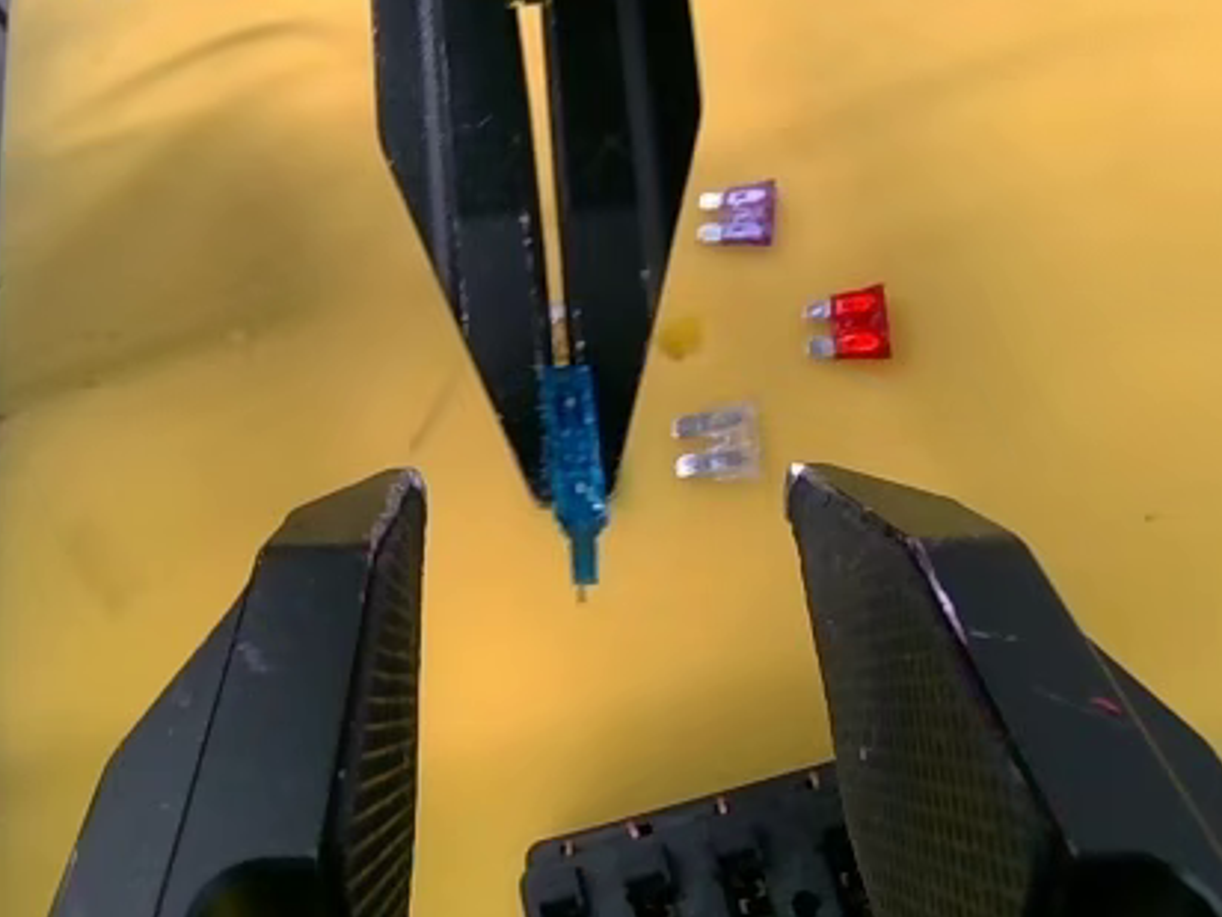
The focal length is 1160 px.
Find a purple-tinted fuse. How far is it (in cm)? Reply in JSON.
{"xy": [737, 218], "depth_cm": 29.0}
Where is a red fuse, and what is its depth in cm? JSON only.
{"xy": [852, 313], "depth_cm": 26.5}
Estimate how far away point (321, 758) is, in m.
0.064
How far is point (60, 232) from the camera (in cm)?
34.2
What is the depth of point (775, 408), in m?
0.261
